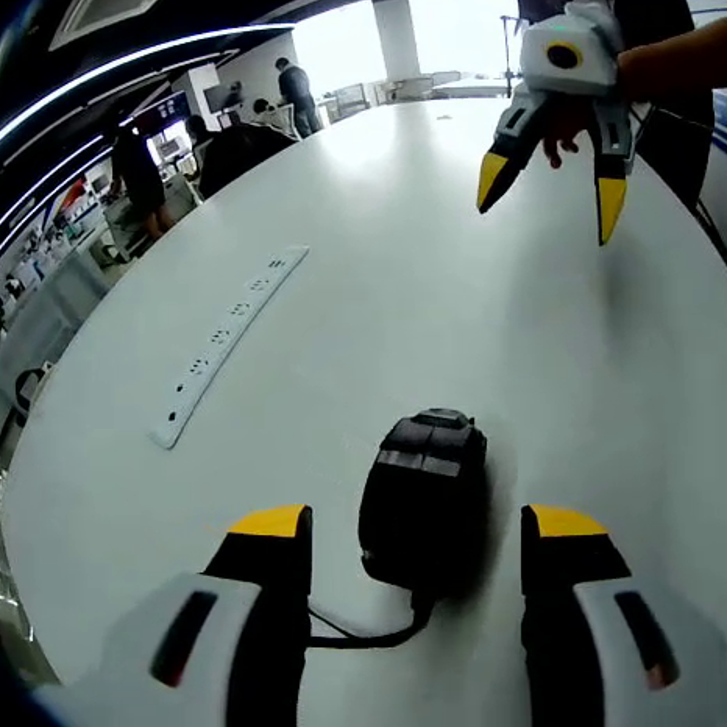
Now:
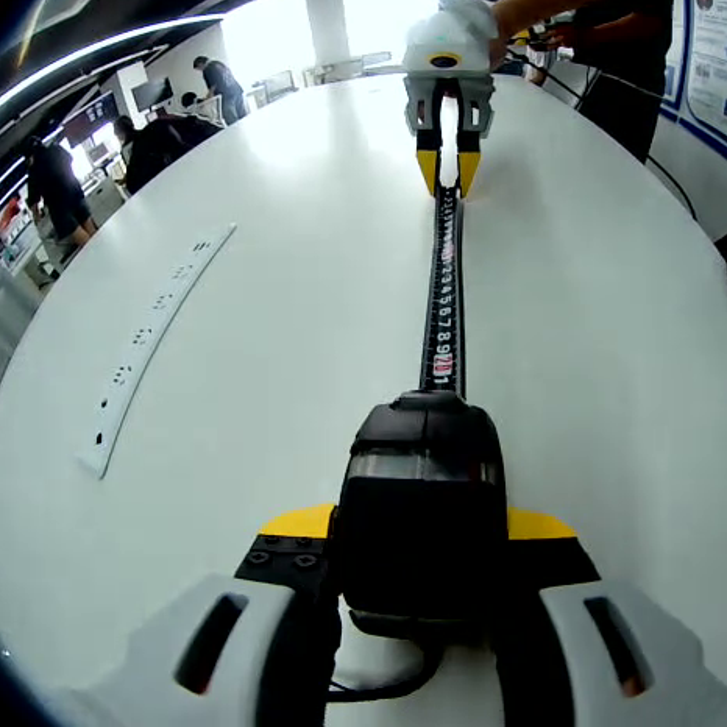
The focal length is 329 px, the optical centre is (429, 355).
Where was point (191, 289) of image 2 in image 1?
[267, 302]
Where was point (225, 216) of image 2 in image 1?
[300, 236]
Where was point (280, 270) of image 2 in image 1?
[349, 297]
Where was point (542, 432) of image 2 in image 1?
[547, 461]
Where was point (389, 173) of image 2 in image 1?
[451, 212]
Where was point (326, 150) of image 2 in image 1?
[396, 180]
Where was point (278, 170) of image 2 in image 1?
[350, 196]
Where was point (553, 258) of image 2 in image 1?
[587, 307]
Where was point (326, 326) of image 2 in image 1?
[385, 352]
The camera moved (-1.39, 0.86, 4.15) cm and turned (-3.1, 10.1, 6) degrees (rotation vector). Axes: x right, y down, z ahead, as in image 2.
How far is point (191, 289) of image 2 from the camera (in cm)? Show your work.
Match in image 1: (267, 302)
Lens distortion: too large to triangulate
Depth by eye ≈ 24.8 cm
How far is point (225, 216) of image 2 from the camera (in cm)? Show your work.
Match in image 1: (300, 236)
Lens distortion: too large to triangulate
Depth by eye ≈ 32.8 cm
